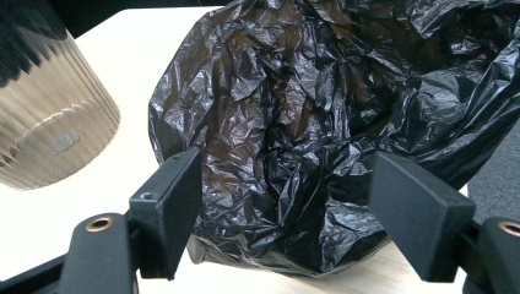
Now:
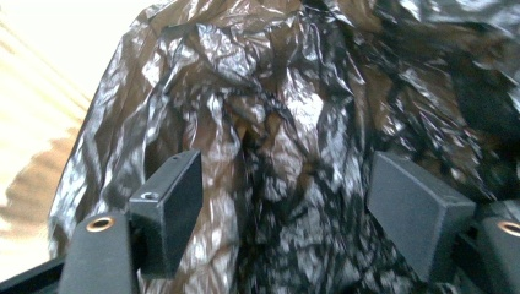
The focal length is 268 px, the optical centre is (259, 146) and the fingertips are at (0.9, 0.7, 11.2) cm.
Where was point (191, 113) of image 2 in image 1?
[237, 57]
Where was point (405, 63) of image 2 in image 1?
[370, 47]
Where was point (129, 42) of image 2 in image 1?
[198, 28]
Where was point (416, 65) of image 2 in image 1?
[377, 47]
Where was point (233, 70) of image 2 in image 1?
[262, 39]
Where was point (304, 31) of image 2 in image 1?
[305, 26]
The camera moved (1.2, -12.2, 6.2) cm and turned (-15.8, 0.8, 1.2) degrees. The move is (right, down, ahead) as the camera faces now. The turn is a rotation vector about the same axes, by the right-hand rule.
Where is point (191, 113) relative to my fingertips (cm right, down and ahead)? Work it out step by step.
Match in image 1: (237, 57)
Lens distortion: small
Without the rotation = (237, 57) rotated by (15.8, -0.8, -1.2) degrees = (227, -36)
Disparity in y = -36 - 113 = -149 px
Pixels from centre = -36 - 146 = -182 px
Depth = (focal length * move down - pixels from centre * move ahead) / disparity = (268 * (-12.2) - (-182) * 6.2) / (-149) = (-3269.6 - (-1128.4)) / (-149) = -2141.2 / (-149) = 14.4 cm
Right of the camera = (x - centre x) * depth / focal length = (191 - 259) * 14.4 / 268 = -3.7 cm
Down from the camera = (y - centre y) * depth / focal length = (113 - 146) * 14.4 / 268 = -1.8 cm
Offset = (right, down, depth) - fingertips = (-3.7, -1.8, 14.4) - (0.9, 0.7, 11.2) = (-4.6, -2.5, 3.2) cm
Would the fingertips close on that exact spot? no
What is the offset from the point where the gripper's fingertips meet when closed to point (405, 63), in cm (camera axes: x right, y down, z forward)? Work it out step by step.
Match in image 1: (370, 47)
Lens distortion: small
Without the rotation = (370, 47) rotated by (15.8, -0.8, -1.2) degrees = (380, -51)
Disparity in y = -51 - 63 = -114 px
Pixels from centre = -51 - 146 = -197 px
Depth = (focal length * move down - pixels from centre * move ahead) / disparity = (268 * (-12.2) - (-197) * 6.2) / (-114) = (-3269.6 - (-1221.4)) / (-114) = -2048.2 / (-114) = 18.0 cm
Right of the camera: about 9.9 cm
Down from the camera: about -5.7 cm
Offset = (right, down, depth) - fingertips = (9.9, -5.7, 18.0) - (0.9, 0.7, 11.2) = (9.0, -6.4, 6.8) cm
Would the fingertips close on that exact spot? no
